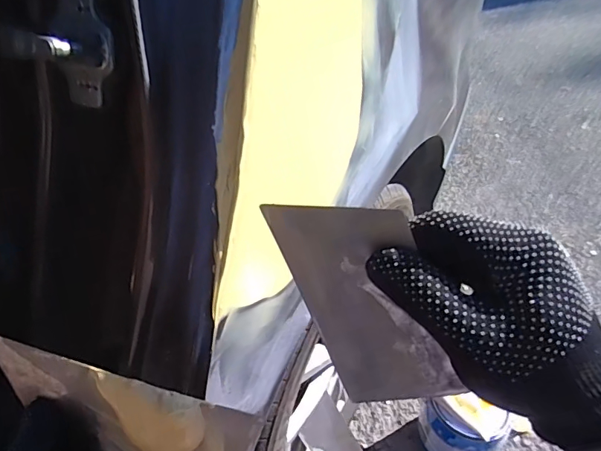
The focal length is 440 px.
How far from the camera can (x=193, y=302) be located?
303 millimetres

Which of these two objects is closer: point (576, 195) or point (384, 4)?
point (384, 4)

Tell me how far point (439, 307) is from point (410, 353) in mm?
65

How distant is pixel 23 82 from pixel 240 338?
0.227 metres

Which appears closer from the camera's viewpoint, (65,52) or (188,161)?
(65,52)

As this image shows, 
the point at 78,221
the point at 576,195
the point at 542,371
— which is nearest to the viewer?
the point at 542,371

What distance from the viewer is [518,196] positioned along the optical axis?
1.714 m

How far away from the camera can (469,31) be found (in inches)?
36.38

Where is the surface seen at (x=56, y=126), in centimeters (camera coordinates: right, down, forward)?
(-16.2, -6.5, 28.8)

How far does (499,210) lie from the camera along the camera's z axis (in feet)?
5.399

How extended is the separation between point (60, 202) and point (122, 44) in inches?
5.05

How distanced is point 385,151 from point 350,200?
0.284 feet

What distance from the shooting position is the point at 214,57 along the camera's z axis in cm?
25.9

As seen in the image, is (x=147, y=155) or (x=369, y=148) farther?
(x=369, y=148)

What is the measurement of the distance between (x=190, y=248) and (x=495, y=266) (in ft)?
0.602

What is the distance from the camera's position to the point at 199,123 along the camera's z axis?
10.60 inches

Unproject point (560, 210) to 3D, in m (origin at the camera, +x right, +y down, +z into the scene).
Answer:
(0.924, -0.051, 1.599)

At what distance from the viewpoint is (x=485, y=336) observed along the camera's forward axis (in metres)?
0.198

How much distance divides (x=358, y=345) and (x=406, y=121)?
0.318 m

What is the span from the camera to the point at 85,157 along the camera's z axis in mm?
308

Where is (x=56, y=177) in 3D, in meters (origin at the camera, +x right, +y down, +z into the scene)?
(-0.169, -0.033, 0.301)

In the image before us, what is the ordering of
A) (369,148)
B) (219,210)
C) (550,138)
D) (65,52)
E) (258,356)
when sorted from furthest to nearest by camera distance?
(550,138) → (369,148) → (258,356) → (219,210) → (65,52)

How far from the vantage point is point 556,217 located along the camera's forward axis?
158.8cm
